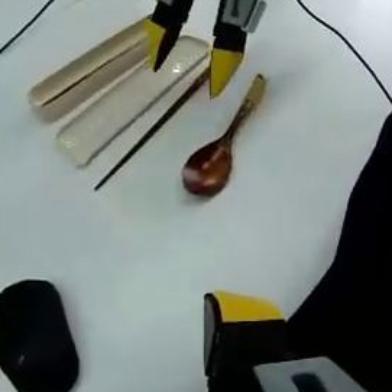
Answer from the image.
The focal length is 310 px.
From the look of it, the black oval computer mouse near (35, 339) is 0.18 meters from the camera.
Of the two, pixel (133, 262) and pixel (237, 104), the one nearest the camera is pixel (133, 262).
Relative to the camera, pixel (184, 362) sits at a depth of 0.20 meters.
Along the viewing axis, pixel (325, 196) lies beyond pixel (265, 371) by 0.20 meters.
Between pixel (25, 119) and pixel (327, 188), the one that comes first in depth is pixel (327, 188).
